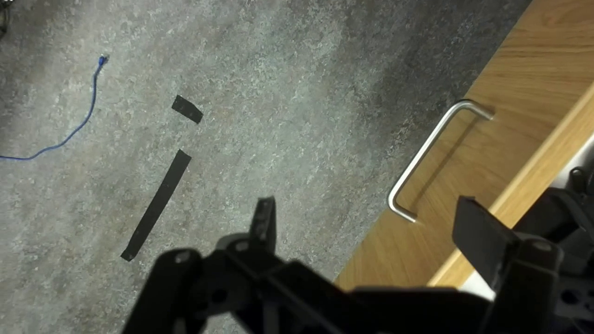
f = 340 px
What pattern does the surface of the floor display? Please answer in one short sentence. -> The floor has a mottled, speckled grey pattern.
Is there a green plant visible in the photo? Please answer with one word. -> No
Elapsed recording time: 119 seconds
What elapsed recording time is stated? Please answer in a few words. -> 119 seconds
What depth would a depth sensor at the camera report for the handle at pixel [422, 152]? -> 10.7 inches from the camera.
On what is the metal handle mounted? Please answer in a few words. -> On the wooden drawer front
